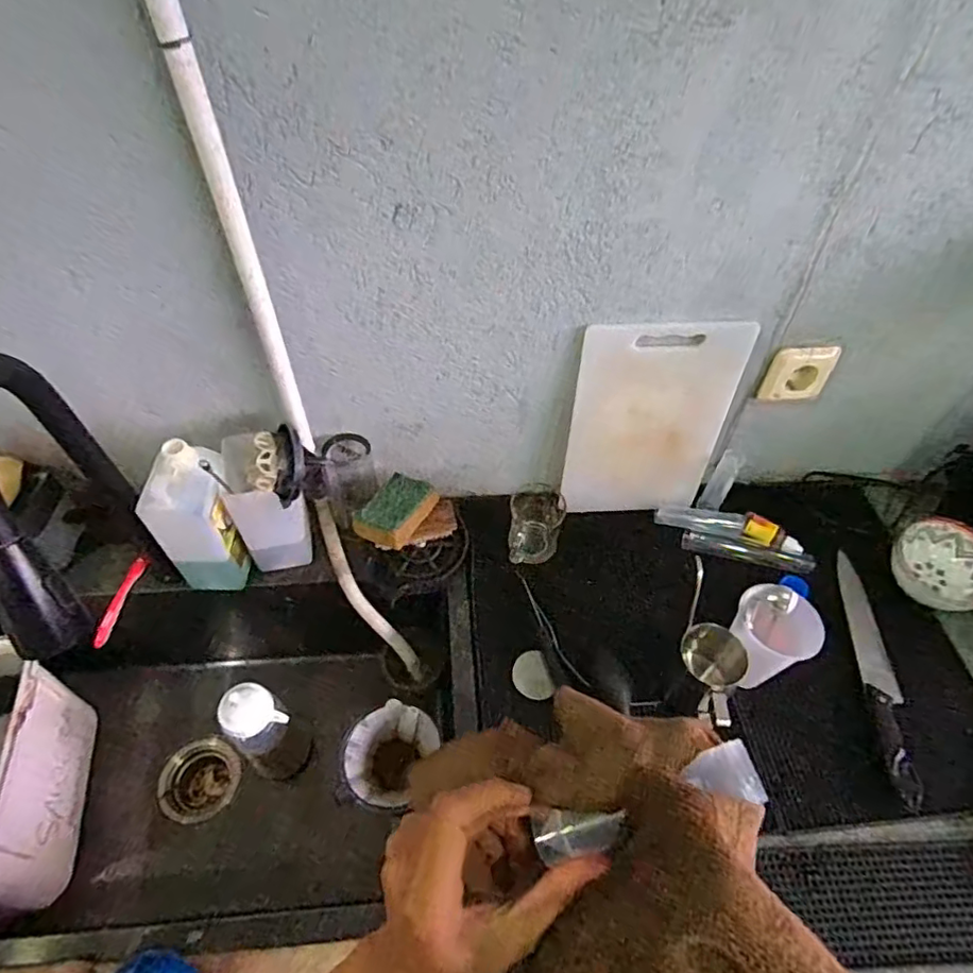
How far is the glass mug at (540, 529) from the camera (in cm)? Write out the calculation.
Edges: (536, 483), (536, 565)
Real size: about 10.7 cm
Size in the image = 565 - 483 = 82 px
Focal length: about 600 px
Depth = focal length * real size / size in the image = 600 * 10.7 / 82 = 78.3 cm
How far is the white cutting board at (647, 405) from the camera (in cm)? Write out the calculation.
Edges: (567, 509), (758, 325)
Real size: about 33.5 cm
Size in the image = sqrt((758 - 567)^2 + (509 - 325)^2) = 265 px
Depth = focal length * real size / size in the image = 600 * 33.5 / 265 = 75.8 cm
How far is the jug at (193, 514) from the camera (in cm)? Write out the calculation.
Edges: (171, 438), (215, 591)
Real size: about 18.9 cm
Size in the image = sqrt((215 - 171)^2 + (591 - 438)^2) = 159 px
Depth = focal length * real size / size in the image = 600 * 18.9 / 159 = 71.3 cm
